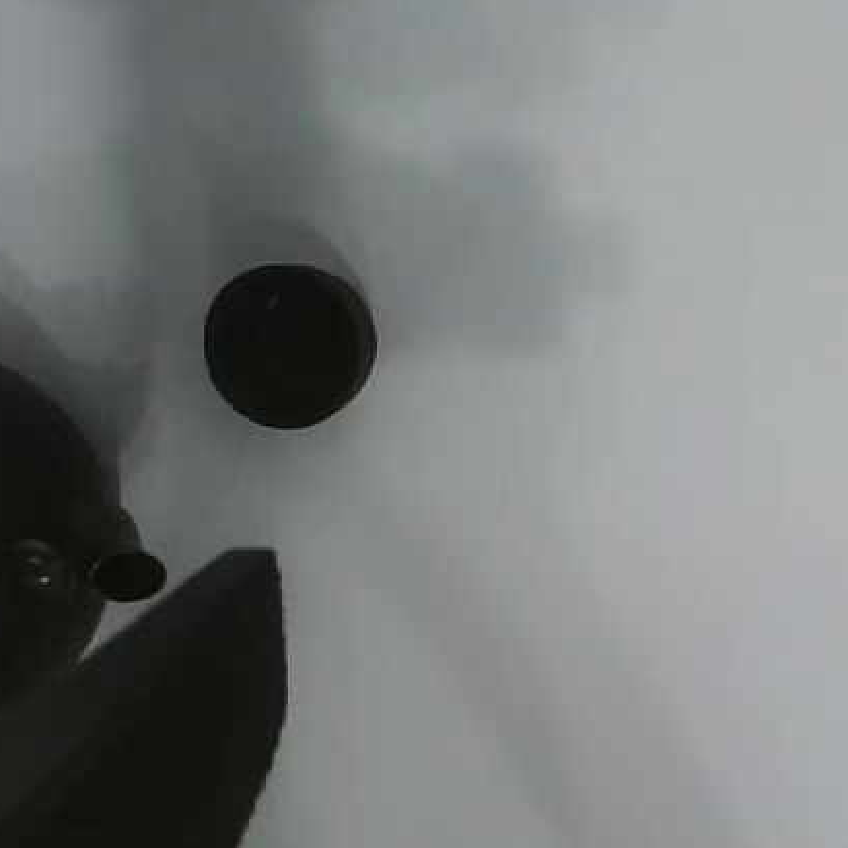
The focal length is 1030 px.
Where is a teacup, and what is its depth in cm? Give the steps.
Pixel: (291, 348)
Edge pixels: (204, 346), (375, 346)
Apparent span = 375 - 204 = 171 px
Actual span ~ 5.0 cm
Depth = focal length * actual span / apparent span = 1030 * 5.0 / 171 = 30.1 cm
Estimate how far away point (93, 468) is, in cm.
31.2
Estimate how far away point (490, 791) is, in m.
0.342
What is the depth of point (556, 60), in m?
0.311
